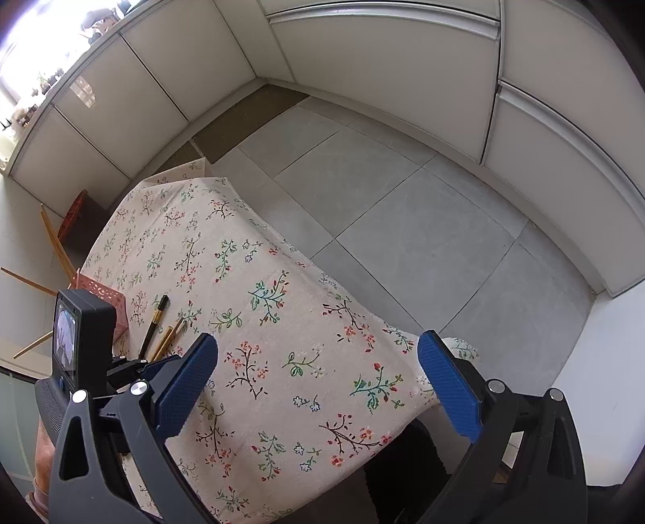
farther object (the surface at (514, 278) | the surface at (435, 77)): The surface at (514, 278).
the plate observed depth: Plate not found.
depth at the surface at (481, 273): 42.3 centimetres.
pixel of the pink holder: (109, 294)
